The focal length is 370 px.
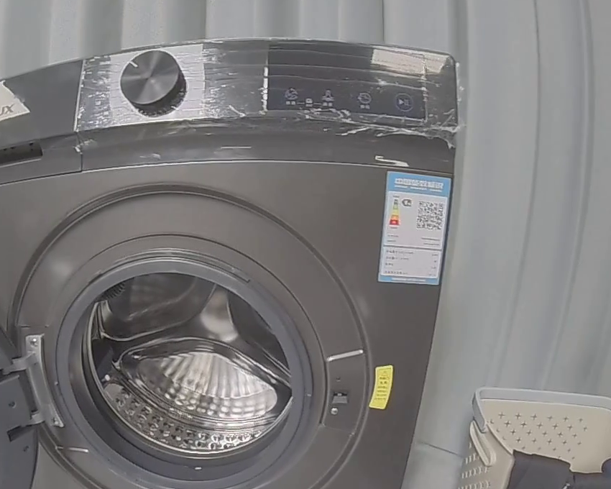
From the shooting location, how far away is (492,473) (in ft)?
1.620

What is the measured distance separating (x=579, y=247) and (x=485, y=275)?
34.7cm

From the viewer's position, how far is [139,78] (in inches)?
13.28

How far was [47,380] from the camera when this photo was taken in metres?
0.388

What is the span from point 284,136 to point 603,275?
1.050 meters

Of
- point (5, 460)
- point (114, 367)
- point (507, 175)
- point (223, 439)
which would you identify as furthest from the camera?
point (507, 175)

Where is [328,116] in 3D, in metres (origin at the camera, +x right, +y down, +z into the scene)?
(0.022, -0.118, 0.352)

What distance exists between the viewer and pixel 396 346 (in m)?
0.389

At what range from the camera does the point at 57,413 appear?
39.0cm

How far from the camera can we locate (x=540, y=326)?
0.925m

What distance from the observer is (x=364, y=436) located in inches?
15.71

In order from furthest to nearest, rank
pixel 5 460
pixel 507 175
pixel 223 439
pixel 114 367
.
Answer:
pixel 507 175 > pixel 114 367 > pixel 223 439 > pixel 5 460

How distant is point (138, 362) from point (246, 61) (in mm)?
598

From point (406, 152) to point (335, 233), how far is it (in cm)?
10.4

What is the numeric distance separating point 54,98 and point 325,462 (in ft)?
1.703

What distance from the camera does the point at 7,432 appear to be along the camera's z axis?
12.71 inches

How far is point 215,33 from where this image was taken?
858mm

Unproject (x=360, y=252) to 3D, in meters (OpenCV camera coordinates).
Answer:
(0.054, 0.006, 0.377)

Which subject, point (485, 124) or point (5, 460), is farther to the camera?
point (485, 124)

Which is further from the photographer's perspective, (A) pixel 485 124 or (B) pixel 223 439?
(A) pixel 485 124

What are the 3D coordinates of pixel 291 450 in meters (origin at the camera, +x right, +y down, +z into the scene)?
(-0.015, 0.245, 0.402)

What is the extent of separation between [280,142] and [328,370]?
242mm

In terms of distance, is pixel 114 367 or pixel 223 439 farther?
pixel 114 367
